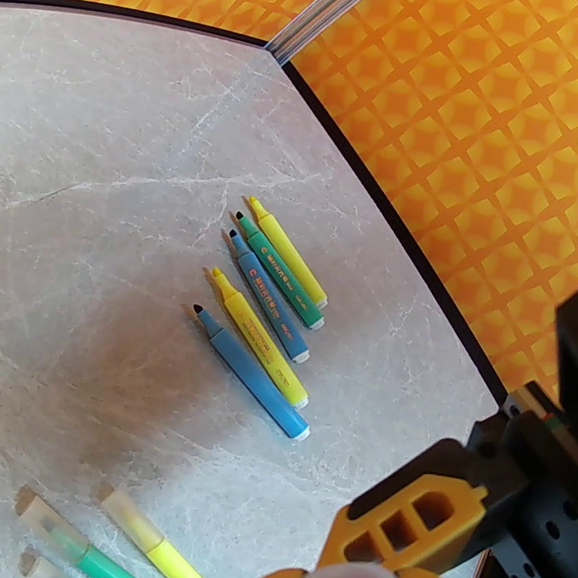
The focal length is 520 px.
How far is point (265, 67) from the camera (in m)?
0.662
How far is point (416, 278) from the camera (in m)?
0.690
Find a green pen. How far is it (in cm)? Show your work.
Position in the image: (261, 244)
Opposite edges: (238, 212), (319, 327)
Apparent size = √((319 - 238)² + (327 - 212)²) = 141 px
Actual size ≈ 12.3 cm
Depth = focal length · actual size / apparent size = 520 · 12.3 / 141 = 45.4 cm
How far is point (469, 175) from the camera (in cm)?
72.0
